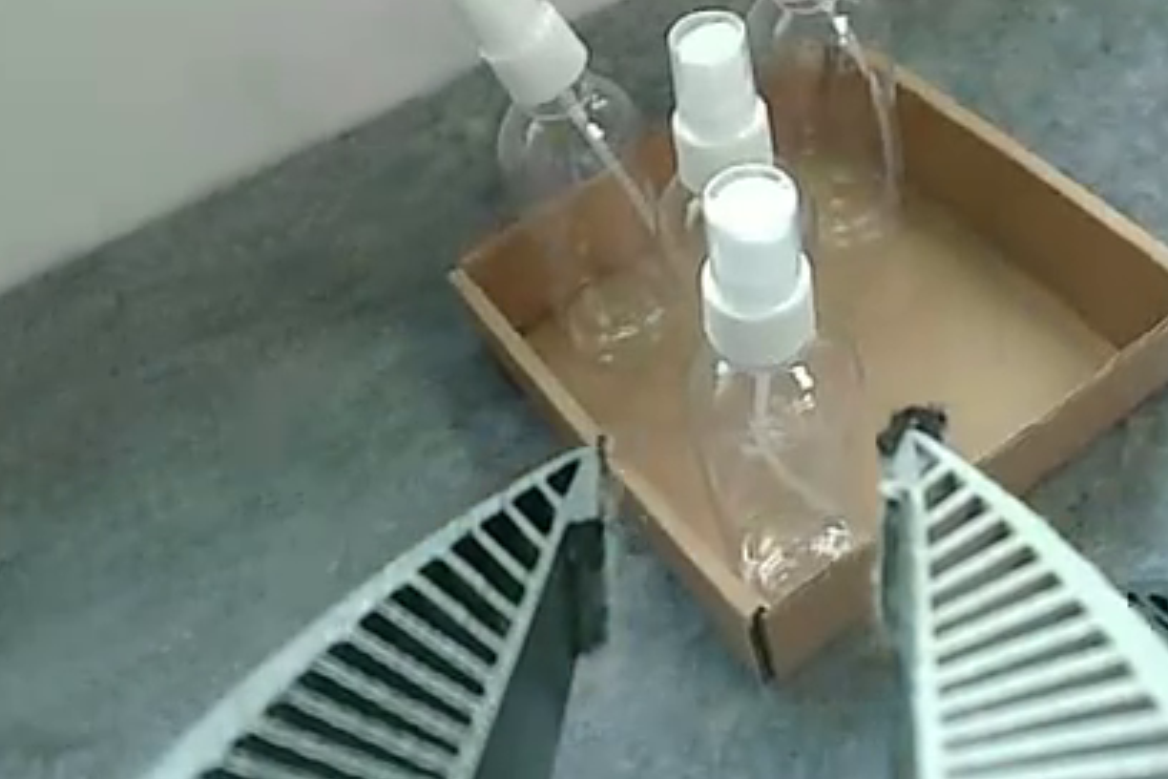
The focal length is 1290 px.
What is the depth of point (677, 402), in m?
0.397
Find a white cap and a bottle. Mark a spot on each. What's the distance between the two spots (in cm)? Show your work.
White cap: at (536, 50), depth ≈ 32.5 cm
Bottle: at (568, 144), depth ≈ 35.3 cm
Offset across the image ≈ 2.2 cm
Depth offset = 35.3 − 32.5 = 2.8 cm
Total distance = √(offset across the image² + depth offset²) = √(2.2² + 2.8²) = 3.6 cm
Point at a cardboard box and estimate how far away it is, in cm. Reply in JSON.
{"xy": [1020, 307], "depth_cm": 39.4}
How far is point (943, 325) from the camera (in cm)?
39.6
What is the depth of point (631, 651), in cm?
34.8
